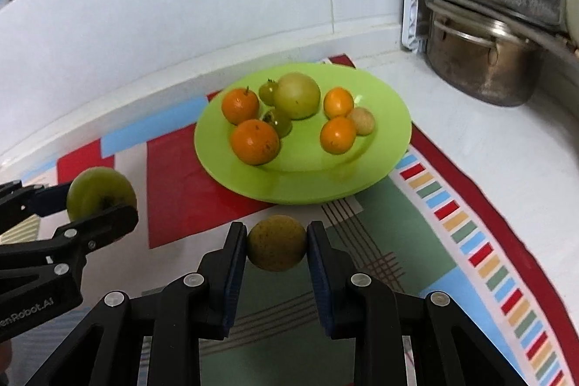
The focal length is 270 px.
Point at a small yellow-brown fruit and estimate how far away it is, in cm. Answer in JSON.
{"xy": [277, 241], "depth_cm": 10.8}
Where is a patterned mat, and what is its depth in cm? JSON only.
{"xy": [465, 241], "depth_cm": 16.4}
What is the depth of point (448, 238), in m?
0.169
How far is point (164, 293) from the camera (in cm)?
7.0
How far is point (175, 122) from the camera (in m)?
0.316
